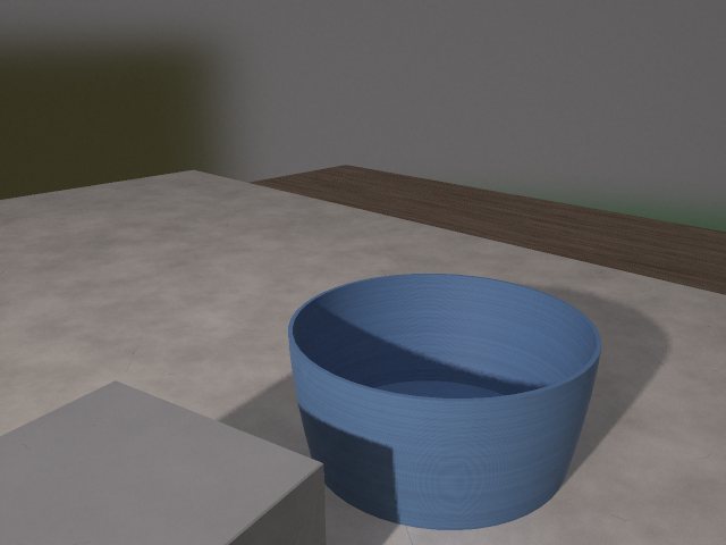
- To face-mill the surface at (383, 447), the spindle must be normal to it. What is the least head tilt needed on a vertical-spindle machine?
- about 84°
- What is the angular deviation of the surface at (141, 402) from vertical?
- about 90°
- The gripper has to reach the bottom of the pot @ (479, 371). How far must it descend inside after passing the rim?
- about 9.0 cm
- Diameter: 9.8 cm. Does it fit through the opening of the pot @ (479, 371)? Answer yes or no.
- yes
